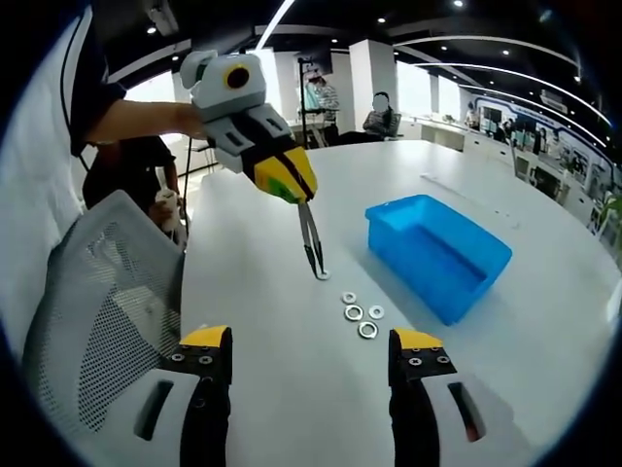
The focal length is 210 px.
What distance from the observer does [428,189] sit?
0.419 meters

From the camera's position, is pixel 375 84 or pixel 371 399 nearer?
pixel 371 399

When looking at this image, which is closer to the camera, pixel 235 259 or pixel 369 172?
pixel 235 259

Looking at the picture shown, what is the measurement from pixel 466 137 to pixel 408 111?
258.0 cm

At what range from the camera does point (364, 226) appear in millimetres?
313

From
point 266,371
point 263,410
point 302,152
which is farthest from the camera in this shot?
point 302,152

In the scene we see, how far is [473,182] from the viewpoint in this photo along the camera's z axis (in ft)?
1.512

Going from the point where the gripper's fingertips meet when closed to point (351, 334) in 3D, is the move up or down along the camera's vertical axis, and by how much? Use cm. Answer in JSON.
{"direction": "down", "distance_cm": 2.6}

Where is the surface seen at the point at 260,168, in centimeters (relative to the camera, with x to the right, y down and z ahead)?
(-4.1, -5.6, 15.4)

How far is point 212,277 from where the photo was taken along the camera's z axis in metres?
0.245

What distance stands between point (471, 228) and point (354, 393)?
238 mm

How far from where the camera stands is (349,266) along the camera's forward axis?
0.807 ft

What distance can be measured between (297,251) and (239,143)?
0.160 m

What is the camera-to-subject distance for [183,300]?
0.696 ft

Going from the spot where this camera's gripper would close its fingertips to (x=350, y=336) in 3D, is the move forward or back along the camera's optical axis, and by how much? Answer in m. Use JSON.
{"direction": "forward", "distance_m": 0.046}

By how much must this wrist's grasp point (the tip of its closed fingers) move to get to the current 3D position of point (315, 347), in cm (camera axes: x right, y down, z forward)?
(-0.2, 3.5, 3.9)

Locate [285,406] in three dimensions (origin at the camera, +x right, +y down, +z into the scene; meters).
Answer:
(-0.022, 0.130, 0.120)

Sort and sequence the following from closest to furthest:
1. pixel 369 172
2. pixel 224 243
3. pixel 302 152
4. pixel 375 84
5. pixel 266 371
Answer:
pixel 266 371
pixel 302 152
pixel 224 243
pixel 369 172
pixel 375 84

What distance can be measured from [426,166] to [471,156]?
0.537 m

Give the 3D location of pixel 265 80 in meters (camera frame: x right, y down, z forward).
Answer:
(-0.048, -0.163, 0.161)

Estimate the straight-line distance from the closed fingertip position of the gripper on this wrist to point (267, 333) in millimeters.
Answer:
76

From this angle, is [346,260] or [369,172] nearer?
[346,260]

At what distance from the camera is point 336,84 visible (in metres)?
3.338

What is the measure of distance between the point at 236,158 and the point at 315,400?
0.683 feet

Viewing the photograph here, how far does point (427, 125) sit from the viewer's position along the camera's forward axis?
2.401m

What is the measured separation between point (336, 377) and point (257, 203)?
0.355m

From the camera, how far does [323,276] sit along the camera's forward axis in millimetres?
236
